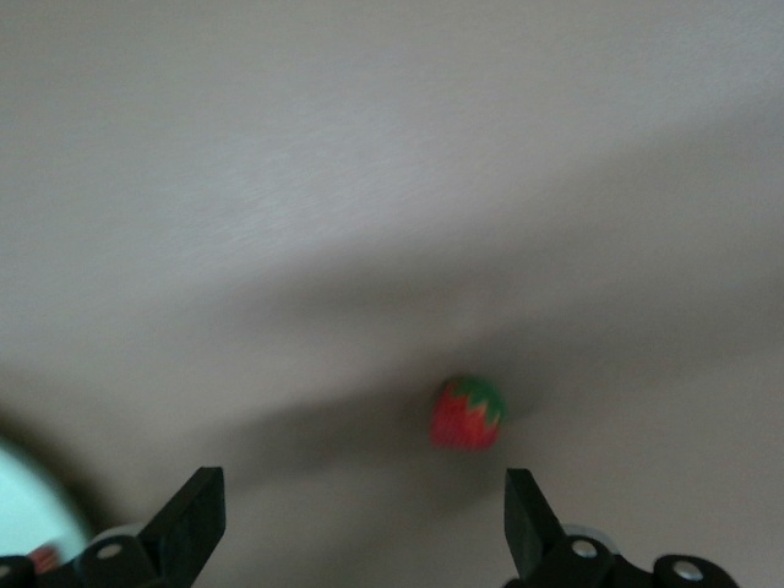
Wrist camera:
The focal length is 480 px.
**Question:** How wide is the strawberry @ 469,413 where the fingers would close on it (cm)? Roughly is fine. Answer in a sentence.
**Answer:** The real-world width of the strawberry @ 469,413 is close to 3 cm.

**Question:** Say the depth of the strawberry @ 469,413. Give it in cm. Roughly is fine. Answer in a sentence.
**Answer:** The image puts the strawberry @ 469,413 at a depth of 21 cm.

